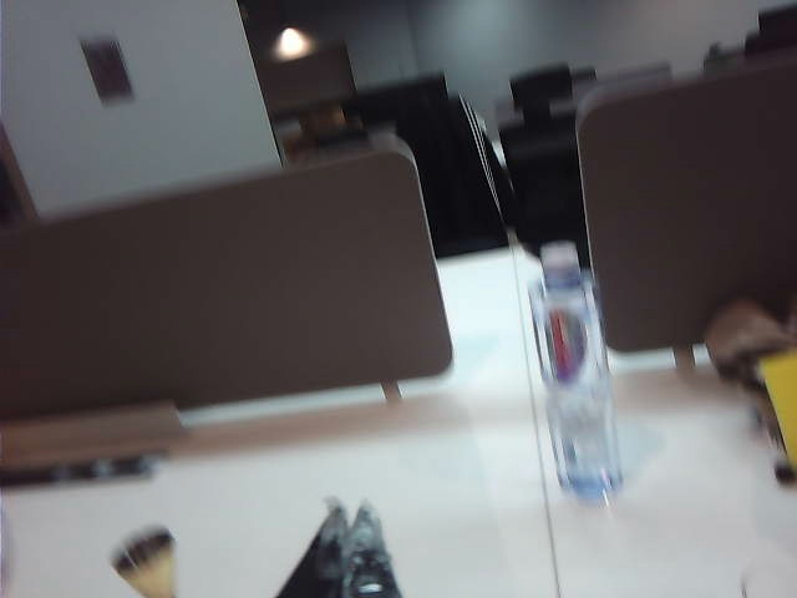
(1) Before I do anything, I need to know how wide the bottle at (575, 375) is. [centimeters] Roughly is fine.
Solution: approximately 6 centimeters
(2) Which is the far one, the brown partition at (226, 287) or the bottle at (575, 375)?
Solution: the brown partition
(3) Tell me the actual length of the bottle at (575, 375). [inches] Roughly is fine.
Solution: approximately 10 inches
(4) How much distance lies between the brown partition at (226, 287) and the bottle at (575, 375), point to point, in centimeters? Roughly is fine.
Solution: approximately 50 centimeters
